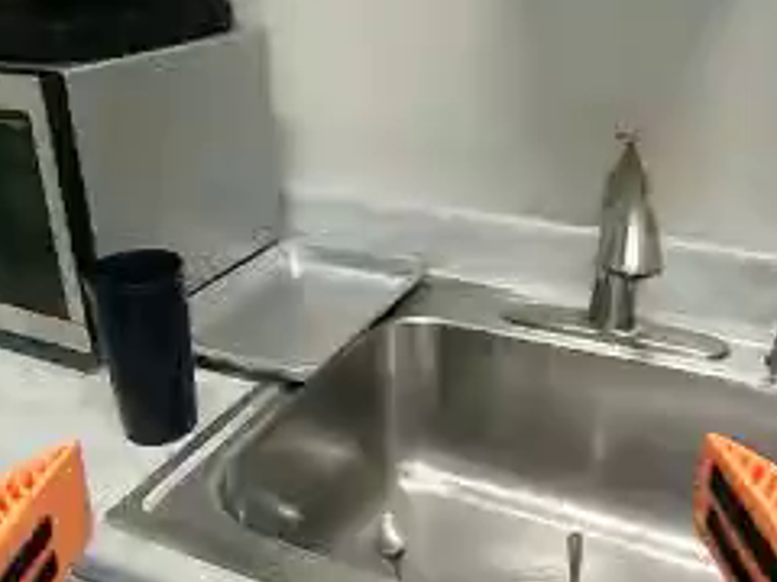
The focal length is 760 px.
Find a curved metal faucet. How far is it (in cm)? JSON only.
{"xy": [623, 247], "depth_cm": 64.8}
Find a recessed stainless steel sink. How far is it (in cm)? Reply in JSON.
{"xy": [360, 451], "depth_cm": 86.5}
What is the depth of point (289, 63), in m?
1.010
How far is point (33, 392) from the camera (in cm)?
75.3
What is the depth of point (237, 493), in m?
0.661
